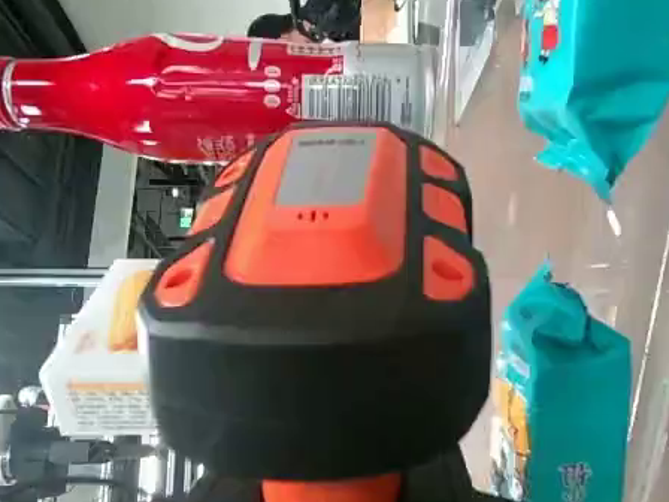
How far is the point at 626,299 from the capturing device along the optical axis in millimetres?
246

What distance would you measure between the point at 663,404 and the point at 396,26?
149.6cm

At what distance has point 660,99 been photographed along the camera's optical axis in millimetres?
156

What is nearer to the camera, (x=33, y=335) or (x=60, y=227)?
(x=33, y=335)

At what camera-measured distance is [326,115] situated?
8.91 inches

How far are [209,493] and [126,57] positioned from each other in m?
0.181

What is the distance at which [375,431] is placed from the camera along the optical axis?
0.258 feet

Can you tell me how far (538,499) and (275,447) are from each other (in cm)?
13.4

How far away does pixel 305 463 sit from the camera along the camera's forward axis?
8.0 cm

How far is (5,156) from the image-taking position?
4591mm

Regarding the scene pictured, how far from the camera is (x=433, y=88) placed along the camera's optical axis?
0.223 metres

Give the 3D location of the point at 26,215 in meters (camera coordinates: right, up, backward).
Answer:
(-2.513, 0.283, -4.924)

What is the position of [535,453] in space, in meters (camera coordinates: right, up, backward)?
(0.063, -0.064, -0.176)

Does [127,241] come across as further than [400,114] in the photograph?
Yes

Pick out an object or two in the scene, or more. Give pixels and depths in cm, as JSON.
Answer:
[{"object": "Coca-Cola bottle", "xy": [182, 94], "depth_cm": 23.0}]

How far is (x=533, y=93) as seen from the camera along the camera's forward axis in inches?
6.98

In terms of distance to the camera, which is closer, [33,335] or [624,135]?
[624,135]

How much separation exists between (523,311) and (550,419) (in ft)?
0.124
